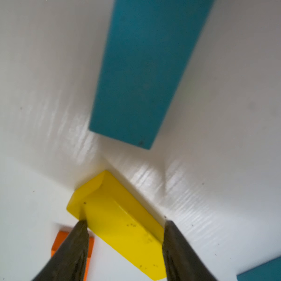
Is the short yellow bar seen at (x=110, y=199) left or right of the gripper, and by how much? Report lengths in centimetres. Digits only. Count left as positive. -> 0.9
